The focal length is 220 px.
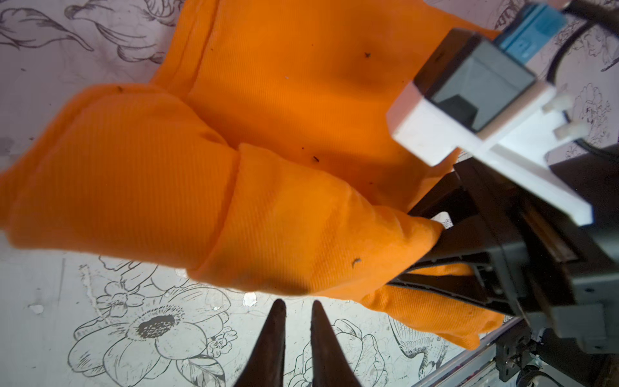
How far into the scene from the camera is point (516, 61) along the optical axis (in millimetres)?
78

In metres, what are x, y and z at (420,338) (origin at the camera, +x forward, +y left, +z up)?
(0.265, -0.149, -0.170)

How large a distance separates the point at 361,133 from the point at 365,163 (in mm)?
22

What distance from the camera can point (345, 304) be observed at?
0.216 meters

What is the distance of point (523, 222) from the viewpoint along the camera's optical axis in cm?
11.3

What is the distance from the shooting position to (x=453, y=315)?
0.491 feet

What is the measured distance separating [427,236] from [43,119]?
0.223 metres

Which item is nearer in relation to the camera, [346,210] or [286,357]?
[346,210]

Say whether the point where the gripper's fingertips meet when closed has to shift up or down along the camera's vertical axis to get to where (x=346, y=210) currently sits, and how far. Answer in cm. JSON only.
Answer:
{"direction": "up", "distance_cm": 4.1}

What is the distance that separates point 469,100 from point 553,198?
0.059m

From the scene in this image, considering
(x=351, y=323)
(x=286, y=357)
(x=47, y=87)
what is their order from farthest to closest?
(x=351, y=323) → (x=286, y=357) → (x=47, y=87)

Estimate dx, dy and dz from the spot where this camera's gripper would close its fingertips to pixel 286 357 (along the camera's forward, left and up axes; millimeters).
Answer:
(103, 12, -93)

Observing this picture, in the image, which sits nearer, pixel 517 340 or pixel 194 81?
pixel 194 81

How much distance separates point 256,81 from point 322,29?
60 mm

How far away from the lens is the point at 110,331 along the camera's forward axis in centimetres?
14.6

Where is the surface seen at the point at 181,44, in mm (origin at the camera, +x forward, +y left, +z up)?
(129, 70, 81)

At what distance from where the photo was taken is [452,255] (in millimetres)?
120

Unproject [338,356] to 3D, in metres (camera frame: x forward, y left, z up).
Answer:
(0.064, -0.012, -0.046)

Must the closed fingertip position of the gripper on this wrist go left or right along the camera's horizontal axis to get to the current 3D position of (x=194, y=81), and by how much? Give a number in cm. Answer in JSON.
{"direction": "left", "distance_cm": 6.4}

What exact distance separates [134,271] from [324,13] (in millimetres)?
211

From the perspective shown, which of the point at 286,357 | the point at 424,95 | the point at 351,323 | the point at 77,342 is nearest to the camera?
the point at 424,95

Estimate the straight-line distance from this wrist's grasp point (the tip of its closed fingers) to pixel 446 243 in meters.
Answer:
0.091

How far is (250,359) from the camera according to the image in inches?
2.53

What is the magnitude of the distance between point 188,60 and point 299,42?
7.3cm

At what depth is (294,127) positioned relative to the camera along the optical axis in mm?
152

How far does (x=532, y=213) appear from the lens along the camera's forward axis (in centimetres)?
11.1

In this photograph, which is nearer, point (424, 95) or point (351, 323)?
point (424, 95)
